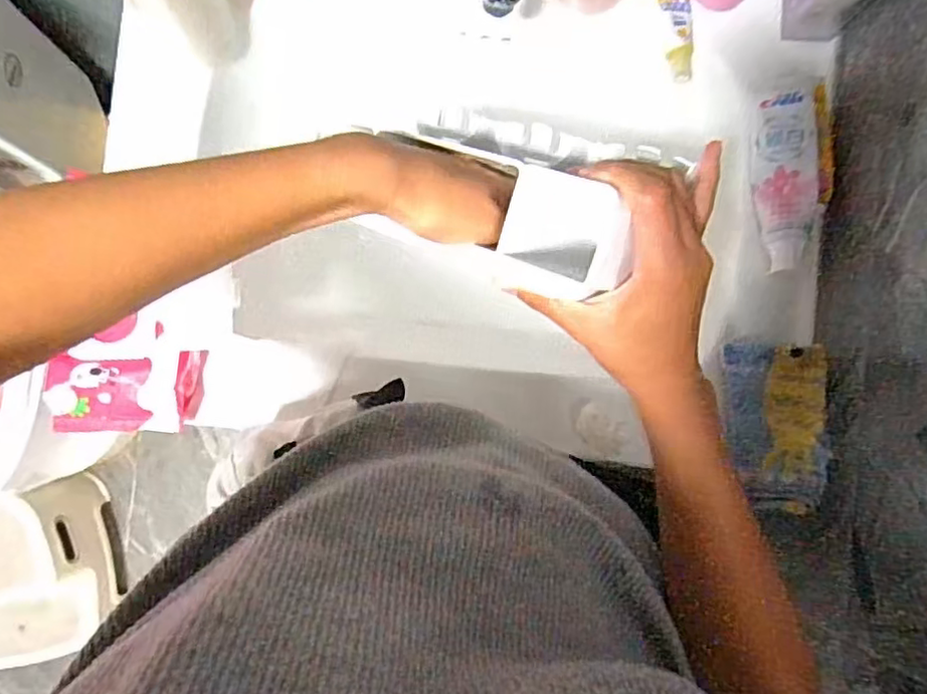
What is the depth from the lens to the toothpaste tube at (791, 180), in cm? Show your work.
Edge pixels: (788, 90), (784, 271)
Real span across the line of sight ≈ 15.3 cm
Apparent span = sqrt((788 - 784)^2 + (271 - 90)^2) = 181 px
Focal length ≈ 630 px
Distance from the camera = focal length * real span / apparent span = 630 * 15.3 / 181 = 53.3 cm
